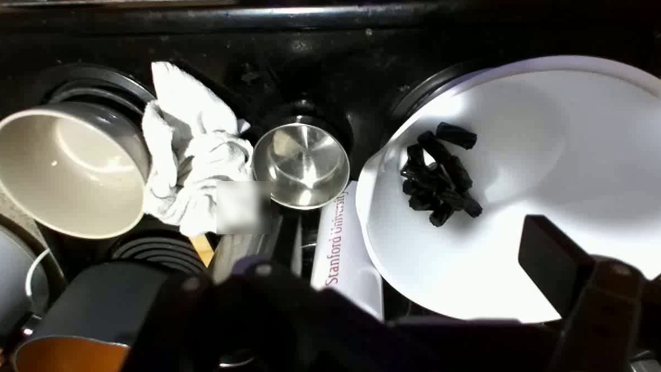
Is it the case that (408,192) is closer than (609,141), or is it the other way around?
(609,141)

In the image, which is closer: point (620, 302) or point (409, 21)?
point (620, 302)

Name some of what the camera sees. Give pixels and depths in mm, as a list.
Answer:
- white cloth (197, 149): 430 mm
- flask (341, 244): 412 mm
- beige bowl (69, 170): 484 mm
- small steel bowl (302, 167): 492 mm

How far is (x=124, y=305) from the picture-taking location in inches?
20.31

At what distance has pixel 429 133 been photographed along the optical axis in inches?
17.61

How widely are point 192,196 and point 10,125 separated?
18.0 cm

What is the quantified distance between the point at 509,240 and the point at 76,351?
2.118 ft

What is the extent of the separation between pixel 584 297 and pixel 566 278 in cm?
3.7

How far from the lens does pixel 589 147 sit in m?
0.407

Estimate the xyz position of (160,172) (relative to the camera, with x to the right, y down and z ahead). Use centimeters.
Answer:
(-17.2, -1.3, 41.4)

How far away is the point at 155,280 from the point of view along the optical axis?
0.560 metres

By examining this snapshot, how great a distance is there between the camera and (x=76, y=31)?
0.415 m

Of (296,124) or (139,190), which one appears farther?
(139,190)

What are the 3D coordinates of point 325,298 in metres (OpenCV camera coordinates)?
(-0.001, 0.026, 0.095)

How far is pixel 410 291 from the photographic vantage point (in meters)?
0.415

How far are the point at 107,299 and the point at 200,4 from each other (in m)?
0.376

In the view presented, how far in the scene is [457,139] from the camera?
0.438 meters

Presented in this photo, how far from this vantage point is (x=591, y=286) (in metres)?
0.101
